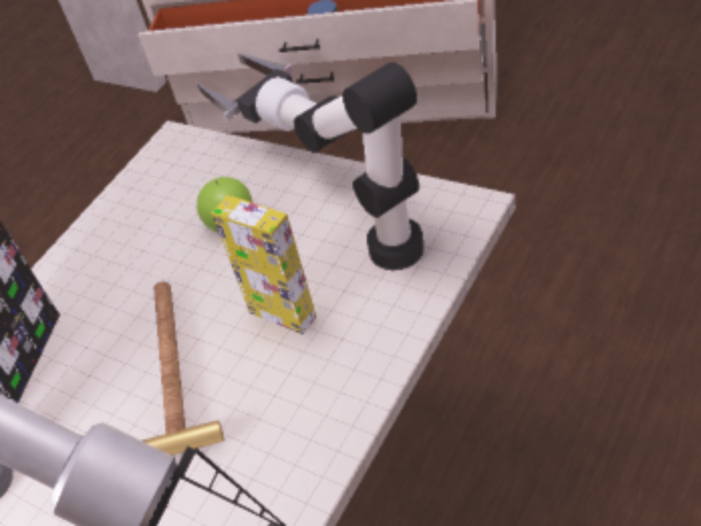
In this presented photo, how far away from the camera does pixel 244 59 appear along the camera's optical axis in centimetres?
135.9

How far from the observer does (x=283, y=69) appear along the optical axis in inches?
51.22

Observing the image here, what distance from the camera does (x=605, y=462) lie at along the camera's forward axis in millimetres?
1677

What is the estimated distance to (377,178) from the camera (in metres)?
1.03

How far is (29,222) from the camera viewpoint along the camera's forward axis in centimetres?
246.3

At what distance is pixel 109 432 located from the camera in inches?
21.38

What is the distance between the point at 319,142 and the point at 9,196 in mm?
1742

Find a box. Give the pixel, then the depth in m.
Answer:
(264, 263), 1.004 m

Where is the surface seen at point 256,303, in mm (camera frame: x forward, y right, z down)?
(1089, -122, 52)

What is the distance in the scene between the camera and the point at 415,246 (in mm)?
1115

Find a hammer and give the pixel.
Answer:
(172, 385)

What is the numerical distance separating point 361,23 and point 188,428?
138.6 cm

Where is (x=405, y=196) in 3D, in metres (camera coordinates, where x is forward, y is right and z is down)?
(1.062, 0.067, -0.082)

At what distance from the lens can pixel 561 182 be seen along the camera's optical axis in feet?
7.29
